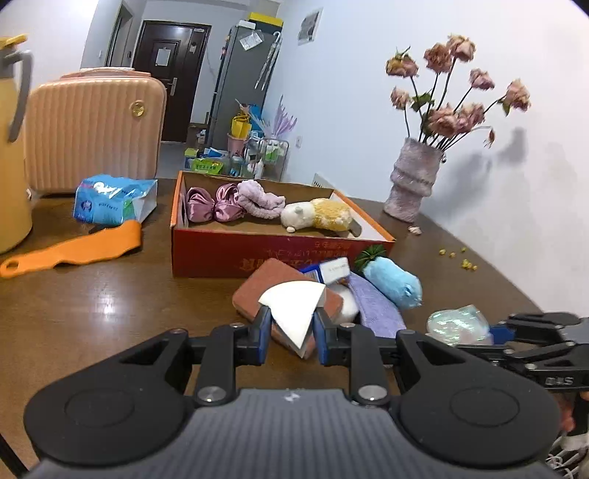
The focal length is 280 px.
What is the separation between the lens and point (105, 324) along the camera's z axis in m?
0.23

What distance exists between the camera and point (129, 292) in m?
0.28

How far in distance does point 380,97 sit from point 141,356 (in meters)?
1.42

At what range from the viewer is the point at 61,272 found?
0.839 ft

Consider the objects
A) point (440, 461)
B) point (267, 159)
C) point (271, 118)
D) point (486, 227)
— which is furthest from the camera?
point (271, 118)

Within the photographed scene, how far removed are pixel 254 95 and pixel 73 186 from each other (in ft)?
9.15

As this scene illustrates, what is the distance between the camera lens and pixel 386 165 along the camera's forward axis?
3.833 ft

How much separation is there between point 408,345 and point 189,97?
4.86 metres

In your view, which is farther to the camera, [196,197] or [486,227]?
[486,227]

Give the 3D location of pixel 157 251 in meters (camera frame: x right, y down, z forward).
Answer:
(-0.192, 0.008, 0.356)

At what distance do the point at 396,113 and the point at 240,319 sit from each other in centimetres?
116.4

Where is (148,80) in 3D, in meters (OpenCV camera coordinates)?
(-0.262, -0.297, 0.378)

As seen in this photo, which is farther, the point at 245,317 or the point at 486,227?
the point at 486,227

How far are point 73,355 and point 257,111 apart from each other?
2.96 m

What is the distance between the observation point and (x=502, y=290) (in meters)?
0.54

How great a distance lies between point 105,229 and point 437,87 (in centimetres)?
113.0

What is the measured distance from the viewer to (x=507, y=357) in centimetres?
14.1

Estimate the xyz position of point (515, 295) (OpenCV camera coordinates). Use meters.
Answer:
(0.577, 0.129, 0.532)

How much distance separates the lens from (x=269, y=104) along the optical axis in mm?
2614

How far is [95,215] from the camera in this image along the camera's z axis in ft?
1.17

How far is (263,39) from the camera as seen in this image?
7.799ft

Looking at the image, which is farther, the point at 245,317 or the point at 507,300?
the point at 507,300

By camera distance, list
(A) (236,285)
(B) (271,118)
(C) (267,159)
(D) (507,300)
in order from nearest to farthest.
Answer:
(A) (236,285) → (D) (507,300) → (C) (267,159) → (B) (271,118)
